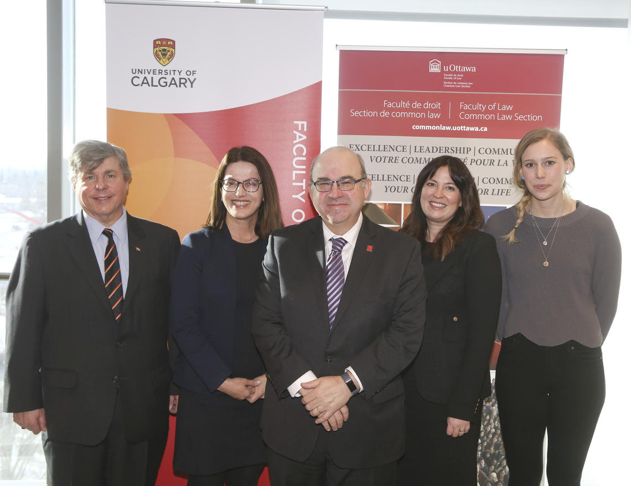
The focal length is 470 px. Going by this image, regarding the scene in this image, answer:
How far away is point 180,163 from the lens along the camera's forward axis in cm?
315

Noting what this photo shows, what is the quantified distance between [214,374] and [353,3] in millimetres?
3031

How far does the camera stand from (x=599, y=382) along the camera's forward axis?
2.29 m

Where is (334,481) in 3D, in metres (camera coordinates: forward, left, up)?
(1.90, -0.08, -0.96)

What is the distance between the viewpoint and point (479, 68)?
3.35 meters

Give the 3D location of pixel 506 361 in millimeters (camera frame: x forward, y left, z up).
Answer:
(2363, -963, -597)

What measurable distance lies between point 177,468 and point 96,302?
2.87 feet

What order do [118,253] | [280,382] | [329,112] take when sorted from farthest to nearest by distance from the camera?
[329,112], [118,253], [280,382]

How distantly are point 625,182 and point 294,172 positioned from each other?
241cm

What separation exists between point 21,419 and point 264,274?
51.3 inches

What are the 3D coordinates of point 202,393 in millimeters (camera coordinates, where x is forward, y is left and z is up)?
(2217, 535, -711)

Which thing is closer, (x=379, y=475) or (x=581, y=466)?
(x=379, y=475)

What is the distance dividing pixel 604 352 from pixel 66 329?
12.2 ft

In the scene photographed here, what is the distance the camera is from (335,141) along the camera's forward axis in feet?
12.0

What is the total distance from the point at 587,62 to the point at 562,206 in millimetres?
1980

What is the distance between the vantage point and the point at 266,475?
127 inches

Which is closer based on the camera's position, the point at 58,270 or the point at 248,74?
the point at 58,270

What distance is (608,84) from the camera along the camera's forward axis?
3.73 m

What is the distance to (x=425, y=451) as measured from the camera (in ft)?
7.23

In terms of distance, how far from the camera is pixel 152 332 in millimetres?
2242

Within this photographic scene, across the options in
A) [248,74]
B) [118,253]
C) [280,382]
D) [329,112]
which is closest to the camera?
[280,382]

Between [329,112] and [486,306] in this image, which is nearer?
[486,306]

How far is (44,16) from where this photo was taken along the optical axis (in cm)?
359
